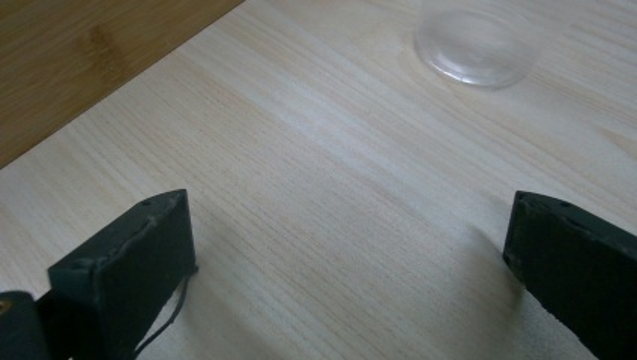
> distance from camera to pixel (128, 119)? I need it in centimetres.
Roughly 12.1 centimetres.
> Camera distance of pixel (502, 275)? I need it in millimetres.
Roughly 93 millimetres.
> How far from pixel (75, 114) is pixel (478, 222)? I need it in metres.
Just about 0.145 metres.
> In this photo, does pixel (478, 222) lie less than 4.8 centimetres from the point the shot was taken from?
No
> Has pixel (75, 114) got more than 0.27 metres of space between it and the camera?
No
